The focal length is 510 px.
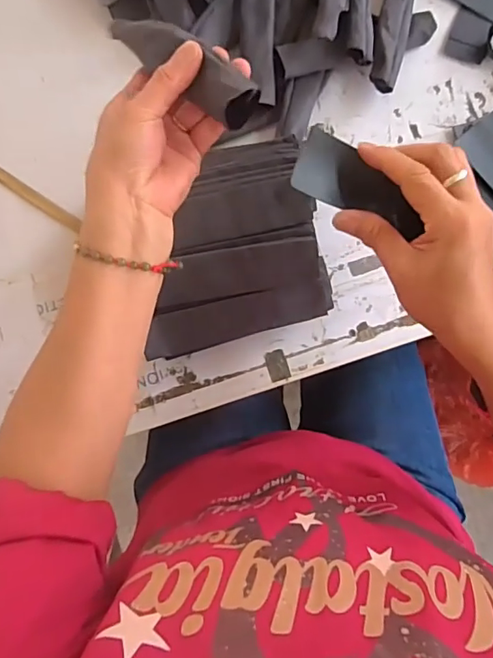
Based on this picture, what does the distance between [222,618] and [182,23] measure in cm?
55.8

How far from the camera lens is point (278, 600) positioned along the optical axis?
10.94 inches

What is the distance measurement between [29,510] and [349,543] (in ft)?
0.647

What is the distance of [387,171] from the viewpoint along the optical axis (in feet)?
1.054

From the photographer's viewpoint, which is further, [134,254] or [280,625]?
[134,254]

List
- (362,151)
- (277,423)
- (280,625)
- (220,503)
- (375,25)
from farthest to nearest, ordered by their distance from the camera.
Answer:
(277,423) → (375,25) → (220,503) → (362,151) → (280,625)

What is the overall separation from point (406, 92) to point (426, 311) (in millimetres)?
352

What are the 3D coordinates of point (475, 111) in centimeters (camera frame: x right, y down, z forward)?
(26.0, -24.7, 56.1)

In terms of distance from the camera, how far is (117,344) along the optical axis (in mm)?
363

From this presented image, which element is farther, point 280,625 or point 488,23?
point 488,23

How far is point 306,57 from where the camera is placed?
537 millimetres

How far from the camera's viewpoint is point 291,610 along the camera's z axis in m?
0.273

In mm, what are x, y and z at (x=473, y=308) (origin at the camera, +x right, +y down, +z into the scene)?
(144, -13, 316)

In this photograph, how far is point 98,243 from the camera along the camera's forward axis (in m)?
0.337

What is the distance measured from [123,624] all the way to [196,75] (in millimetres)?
325

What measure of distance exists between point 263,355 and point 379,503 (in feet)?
0.689

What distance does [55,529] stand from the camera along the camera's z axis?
12.53 inches

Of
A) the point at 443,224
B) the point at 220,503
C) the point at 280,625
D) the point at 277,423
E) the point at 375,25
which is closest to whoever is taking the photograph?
the point at 280,625

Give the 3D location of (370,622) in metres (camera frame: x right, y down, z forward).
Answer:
(0.065, 0.154, 0.269)

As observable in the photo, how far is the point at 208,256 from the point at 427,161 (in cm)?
22.3

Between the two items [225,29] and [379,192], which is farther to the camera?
[225,29]

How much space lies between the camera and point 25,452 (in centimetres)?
34.2

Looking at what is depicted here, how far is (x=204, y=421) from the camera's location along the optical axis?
621mm
